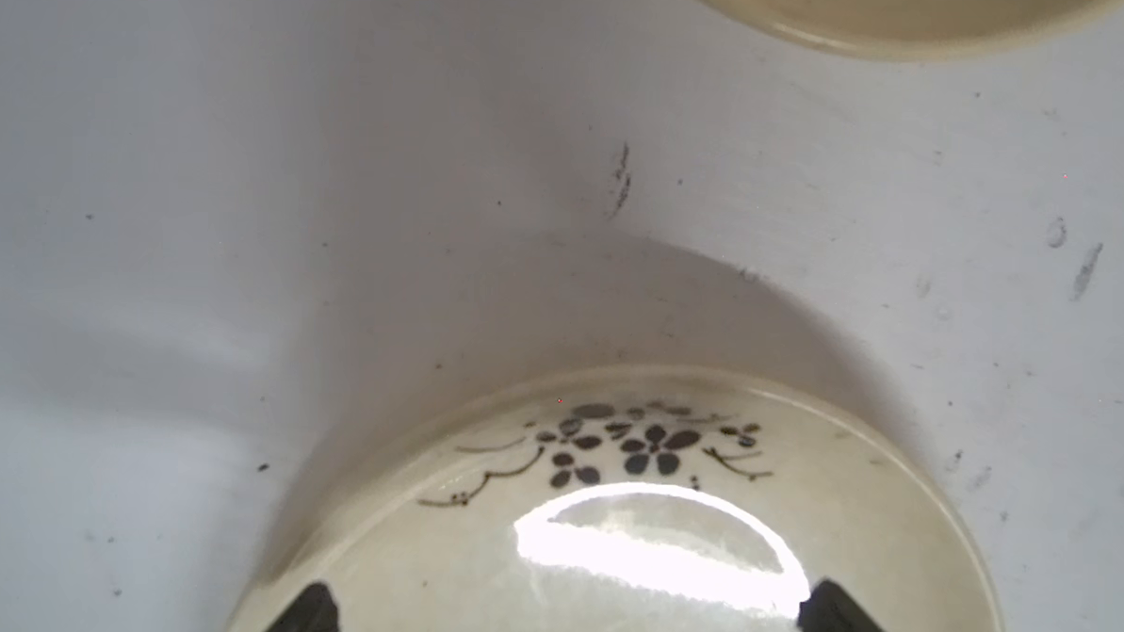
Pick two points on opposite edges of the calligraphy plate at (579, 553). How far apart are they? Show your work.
Actual size ≈ 15.3 cm
Opposite edges: (243, 598), (993, 598)
Size in pixels = 993 - 243 = 750 px
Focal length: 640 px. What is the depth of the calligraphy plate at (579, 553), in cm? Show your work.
Depth = focal length × actual size / size in pixels = 640 × 15.3 / 750 = 13.1 cm
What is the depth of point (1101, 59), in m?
0.119
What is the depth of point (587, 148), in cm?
11.2
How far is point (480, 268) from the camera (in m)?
0.114
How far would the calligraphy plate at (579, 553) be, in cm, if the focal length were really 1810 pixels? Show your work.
Depth = focal length × actual size / size in pixels = 1810 × 15.3 / 750 = 36.9 cm
